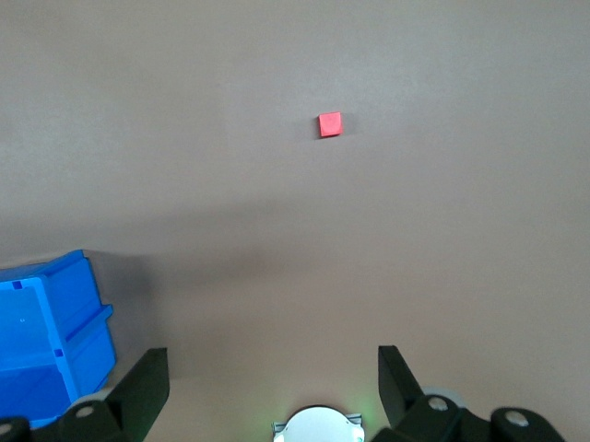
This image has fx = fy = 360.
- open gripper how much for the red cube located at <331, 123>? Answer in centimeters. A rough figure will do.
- The width of the red cube located at <331, 123> is 4 centimeters.
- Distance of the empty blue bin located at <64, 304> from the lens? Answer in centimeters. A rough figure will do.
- In this image, the depth of the empty blue bin located at <64, 304> is roughly 57 centimeters.
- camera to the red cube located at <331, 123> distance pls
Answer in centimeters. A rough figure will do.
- The depth of the red cube located at <331, 123> is 58 centimeters.
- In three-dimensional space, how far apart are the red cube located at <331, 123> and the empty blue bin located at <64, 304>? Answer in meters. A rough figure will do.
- Going straight from the red cube located at <331, 123> to the empty blue bin located at <64, 304> covers 0.52 meters.
